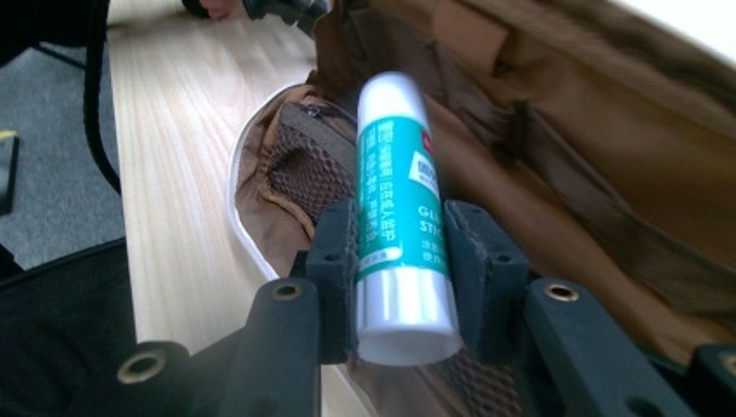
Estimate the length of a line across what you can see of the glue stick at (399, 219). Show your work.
Real span ≈ 2.1 cm
Edges: (360, 222), (441, 216)
Apparent span = √((441 - 360)² + (222 - 216)²) = 81 px
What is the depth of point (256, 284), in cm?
17.6
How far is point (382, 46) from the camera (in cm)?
17.3
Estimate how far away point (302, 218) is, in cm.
18.1
